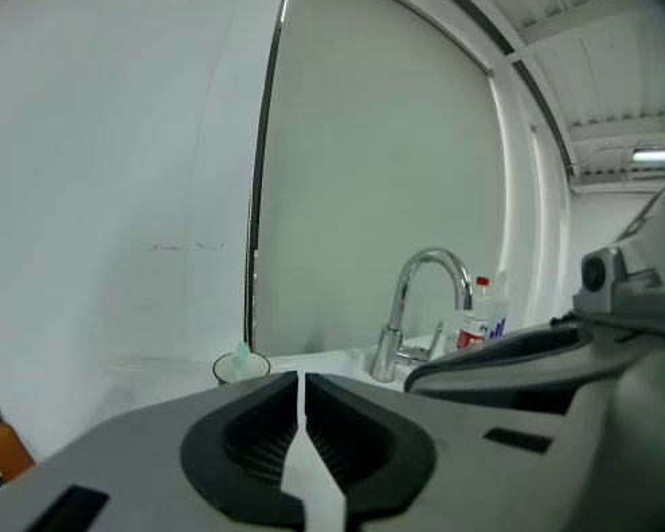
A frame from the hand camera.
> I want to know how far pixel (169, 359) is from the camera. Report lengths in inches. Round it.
Around 10in.
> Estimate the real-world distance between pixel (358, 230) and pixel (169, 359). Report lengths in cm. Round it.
Around 54cm.
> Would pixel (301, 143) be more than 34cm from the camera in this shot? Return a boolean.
True
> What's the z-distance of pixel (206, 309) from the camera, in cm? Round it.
Around 27cm.
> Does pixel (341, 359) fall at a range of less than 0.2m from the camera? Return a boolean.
False
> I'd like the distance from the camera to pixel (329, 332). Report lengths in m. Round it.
Around 0.56m.
